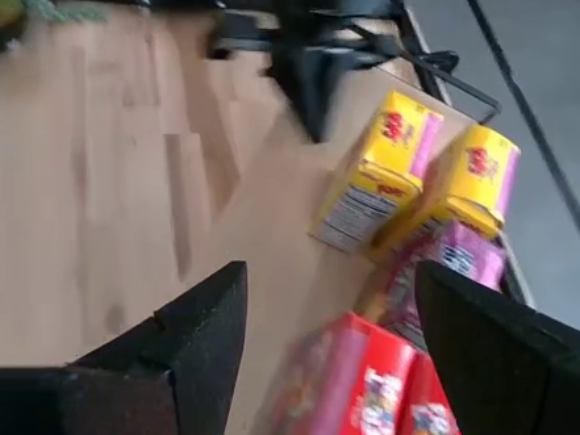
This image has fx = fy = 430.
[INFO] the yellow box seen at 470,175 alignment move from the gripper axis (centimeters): right by 10.1 / down by 2.3
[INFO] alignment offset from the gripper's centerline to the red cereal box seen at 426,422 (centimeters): right by 5.1 / down by 11.0
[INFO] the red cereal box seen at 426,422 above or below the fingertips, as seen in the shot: below
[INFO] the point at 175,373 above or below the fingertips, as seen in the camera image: below
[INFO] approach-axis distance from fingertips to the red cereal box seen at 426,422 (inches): 2.2
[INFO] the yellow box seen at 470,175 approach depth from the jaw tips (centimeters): 16.7
